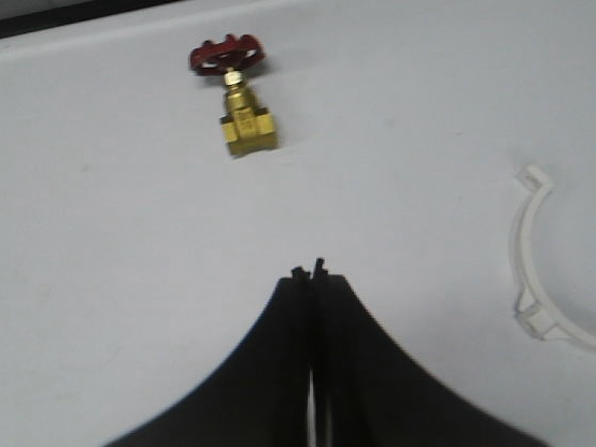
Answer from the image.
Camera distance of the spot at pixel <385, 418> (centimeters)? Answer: ~6.7 centimeters
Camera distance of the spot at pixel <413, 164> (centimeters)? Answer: ~36.0 centimeters
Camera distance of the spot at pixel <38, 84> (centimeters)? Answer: ~38.2 centimeters
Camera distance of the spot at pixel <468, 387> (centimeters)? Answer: ~32.3 centimeters
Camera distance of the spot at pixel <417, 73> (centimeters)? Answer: ~37.7 centimeters
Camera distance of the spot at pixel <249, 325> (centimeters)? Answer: ~33.6 centimeters
